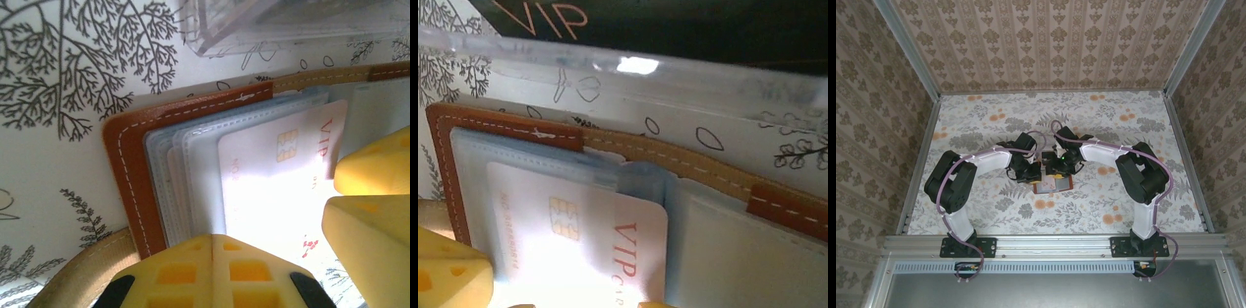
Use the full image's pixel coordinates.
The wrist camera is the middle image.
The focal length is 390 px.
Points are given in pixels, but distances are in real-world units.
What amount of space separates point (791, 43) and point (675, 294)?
6.0 cm

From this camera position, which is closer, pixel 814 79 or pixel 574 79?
pixel 814 79

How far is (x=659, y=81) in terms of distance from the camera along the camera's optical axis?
8.6 centimetres

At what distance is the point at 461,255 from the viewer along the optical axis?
11.5 centimetres

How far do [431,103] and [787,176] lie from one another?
0.10 metres

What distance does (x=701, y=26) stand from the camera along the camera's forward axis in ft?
0.25

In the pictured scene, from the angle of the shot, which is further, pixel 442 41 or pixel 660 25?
pixel 442 41

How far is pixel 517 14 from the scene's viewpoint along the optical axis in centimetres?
9.0

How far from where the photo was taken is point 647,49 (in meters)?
0.08

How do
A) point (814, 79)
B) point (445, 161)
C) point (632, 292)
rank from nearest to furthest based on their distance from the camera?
point (814, 79), point (632, 292), point (445, 161)

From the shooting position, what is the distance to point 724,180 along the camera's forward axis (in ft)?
0.27

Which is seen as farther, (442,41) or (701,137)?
(442,41)

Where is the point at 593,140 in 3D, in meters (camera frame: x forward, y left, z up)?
(0.096, 0.008, 0.003)

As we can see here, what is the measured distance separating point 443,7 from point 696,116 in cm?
7.7

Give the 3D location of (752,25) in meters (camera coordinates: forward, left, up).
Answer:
(0.072, -0.023, 0.023)

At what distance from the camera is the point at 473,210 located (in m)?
0.12

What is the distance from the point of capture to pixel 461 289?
10.1cm

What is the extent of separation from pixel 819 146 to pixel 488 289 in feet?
0.33

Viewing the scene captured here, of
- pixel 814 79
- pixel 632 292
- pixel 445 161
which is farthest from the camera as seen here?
pixel 445 161

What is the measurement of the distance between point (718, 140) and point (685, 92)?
0.01 m

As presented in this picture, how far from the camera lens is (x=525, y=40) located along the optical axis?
97 millimetres

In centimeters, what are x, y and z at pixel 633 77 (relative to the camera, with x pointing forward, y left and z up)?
(8.8, -0.2, 1.7)

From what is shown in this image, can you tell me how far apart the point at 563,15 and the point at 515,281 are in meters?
0.08
